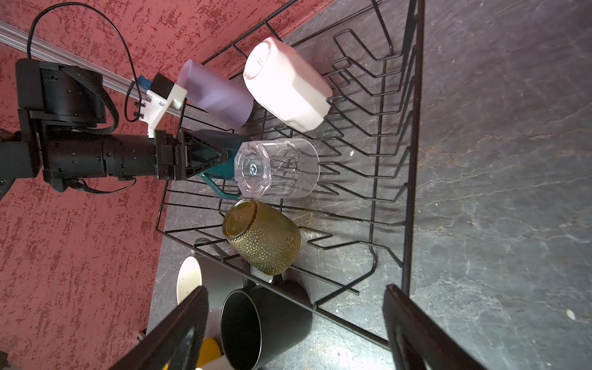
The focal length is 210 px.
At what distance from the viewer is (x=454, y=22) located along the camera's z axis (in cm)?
24.8

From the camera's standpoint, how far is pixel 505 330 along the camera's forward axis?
0.18 m

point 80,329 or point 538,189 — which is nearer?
point 538,189

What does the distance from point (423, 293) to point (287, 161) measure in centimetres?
20.1

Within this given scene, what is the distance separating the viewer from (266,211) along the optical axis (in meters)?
0.24

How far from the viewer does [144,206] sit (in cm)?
71.0

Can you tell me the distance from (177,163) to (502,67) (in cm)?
39.1

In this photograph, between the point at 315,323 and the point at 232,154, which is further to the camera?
the point at 232,154

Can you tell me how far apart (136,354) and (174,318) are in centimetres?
1.4

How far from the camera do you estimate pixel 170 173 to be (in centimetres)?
29.3

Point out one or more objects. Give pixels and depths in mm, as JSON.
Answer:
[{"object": "lavender tumbler", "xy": [218, 96], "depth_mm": 396}]

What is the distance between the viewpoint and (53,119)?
23.5cm

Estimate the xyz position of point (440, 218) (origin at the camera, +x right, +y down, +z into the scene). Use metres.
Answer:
(0.159, 0.038, 0.223)

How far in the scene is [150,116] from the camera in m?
0.32

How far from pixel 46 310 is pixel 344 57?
0.88 meters

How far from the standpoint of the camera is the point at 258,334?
0.29 m

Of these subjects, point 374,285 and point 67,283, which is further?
point 67,283

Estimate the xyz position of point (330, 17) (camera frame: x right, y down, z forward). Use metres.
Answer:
(0.071, -0.280, 0.381)
